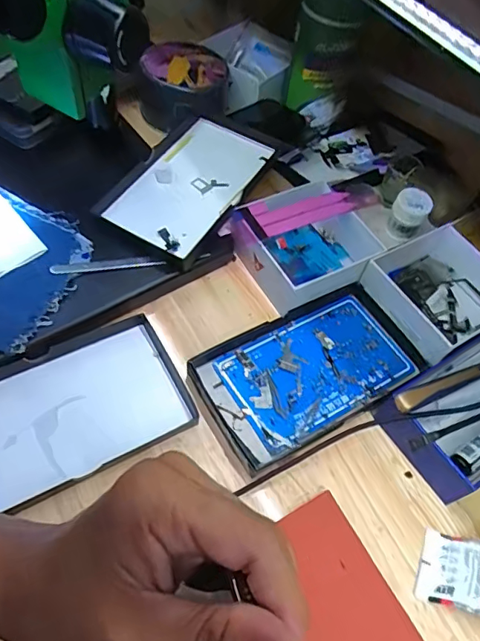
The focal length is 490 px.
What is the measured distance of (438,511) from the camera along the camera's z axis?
35.7 centimetres

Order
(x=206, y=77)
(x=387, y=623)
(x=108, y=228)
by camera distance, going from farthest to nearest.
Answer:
1. (x=206, y=77)
2. (x=108, y=228)
3. (x=387, y=623)

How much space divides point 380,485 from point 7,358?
0.950ft

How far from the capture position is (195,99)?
0.54 metres

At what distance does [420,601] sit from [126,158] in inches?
18.70

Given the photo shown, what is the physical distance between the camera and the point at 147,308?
423 millimetres

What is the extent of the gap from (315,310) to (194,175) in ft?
0.58

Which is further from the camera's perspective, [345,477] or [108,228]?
[108,228]

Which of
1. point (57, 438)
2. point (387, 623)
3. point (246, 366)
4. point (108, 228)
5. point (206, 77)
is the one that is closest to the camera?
point (387, 623)

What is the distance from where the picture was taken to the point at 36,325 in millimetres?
379

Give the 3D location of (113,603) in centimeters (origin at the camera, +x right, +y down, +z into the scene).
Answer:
(-4.2, 9.3, 16.2)

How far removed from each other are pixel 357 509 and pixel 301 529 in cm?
4.9

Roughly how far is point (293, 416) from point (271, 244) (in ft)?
0.50

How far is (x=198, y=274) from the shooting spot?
44.5 cm

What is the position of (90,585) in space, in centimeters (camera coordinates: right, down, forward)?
(-5.1, 9.0, 16.7)

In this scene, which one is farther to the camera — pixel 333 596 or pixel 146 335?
pixel 146 335

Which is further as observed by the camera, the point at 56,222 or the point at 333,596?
the point at 56,222

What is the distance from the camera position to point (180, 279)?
1.426 feet

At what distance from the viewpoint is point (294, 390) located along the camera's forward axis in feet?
1.27

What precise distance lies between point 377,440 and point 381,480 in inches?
1.15

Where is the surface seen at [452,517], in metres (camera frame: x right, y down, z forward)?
(0.153, 0.141, 0.356)

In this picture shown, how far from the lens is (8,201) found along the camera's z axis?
446 mm

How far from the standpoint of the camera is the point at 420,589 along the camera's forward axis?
32.6 centimetres
